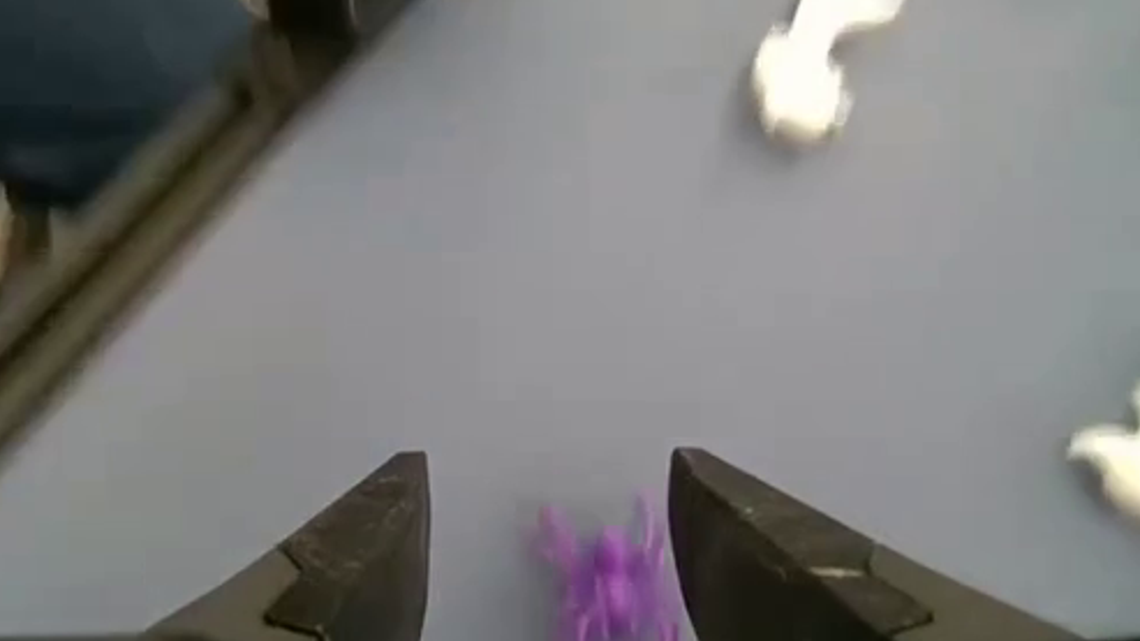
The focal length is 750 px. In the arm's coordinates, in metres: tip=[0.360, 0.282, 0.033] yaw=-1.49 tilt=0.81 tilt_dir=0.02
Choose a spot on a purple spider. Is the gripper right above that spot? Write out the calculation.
Purple spider: pixel (602, 586)
Where the gripper would land: (520, 546)
Error right in the picture ≈ 0.016 m
Error up in the picture ≈ -0.006 m
Picture right, in the arm's axes = (cos(yaw), sin(yaw)) = (cos(-1.49), sin(-1.49)) = (0.081, -0.997)
Picture up, in the arm's axes = (-sin(yaw), cos(yaw)) = (0.997, 0.081)
Move = error right * picture right + error up * picture up = 0.016 * (0.081, -0.997) + (-0.006) * (0.997, 0.081) = (-0.005, -0.016) m
Goal = tip + move = (0.360, 0.282) + (-0.005, -0.016) = (0.355, 0.266) m
Length of the move = sqrt((-0.005)^2 + (-0.016)^2) = 0.017 m
Lined up (within 0.02 m)? 0.017 < 0.02, so yes
